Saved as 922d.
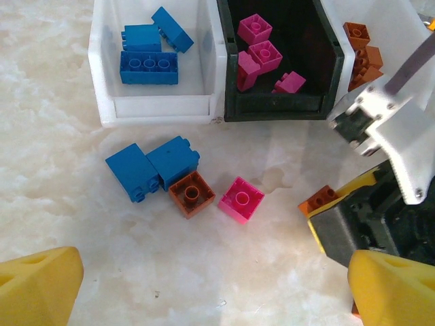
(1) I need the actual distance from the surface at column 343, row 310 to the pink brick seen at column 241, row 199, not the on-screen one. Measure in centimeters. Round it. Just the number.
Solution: 14
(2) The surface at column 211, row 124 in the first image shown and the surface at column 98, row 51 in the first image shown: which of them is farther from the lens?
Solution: surface at column 211, row 124 in the first image shown
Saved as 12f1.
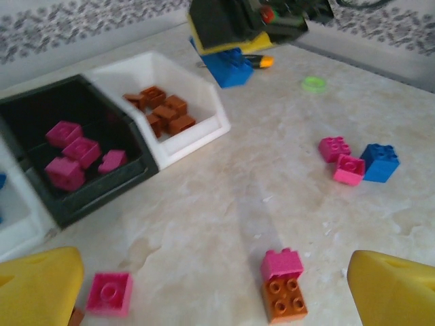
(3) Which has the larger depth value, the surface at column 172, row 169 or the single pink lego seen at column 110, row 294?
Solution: surface at column 172, row 169
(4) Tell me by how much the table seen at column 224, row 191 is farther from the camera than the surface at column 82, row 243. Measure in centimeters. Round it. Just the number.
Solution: 5
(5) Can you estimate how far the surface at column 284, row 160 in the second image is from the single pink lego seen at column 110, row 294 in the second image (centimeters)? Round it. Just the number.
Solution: 27
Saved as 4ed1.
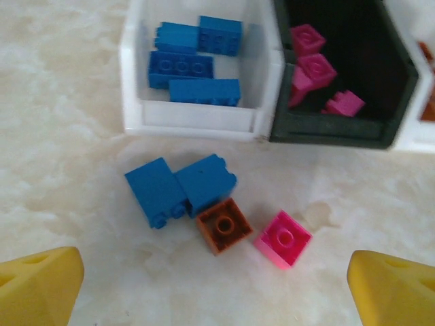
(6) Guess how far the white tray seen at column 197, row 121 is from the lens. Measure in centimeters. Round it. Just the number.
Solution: 22
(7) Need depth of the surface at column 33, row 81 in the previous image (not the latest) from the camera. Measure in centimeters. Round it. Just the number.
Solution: 50
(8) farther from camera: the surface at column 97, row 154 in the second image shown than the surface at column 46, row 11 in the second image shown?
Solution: No
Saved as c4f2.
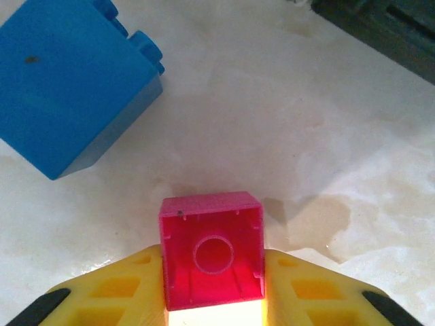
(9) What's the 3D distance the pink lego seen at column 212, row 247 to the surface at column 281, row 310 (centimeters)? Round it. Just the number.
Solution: 3
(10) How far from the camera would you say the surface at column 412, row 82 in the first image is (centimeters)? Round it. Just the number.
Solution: 31
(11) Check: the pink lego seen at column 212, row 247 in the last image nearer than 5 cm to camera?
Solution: No
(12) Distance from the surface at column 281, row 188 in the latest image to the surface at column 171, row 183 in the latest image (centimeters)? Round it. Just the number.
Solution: 4
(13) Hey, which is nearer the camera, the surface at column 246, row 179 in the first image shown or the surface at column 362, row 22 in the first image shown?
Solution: surface at column 246, row 179 in the first image shown
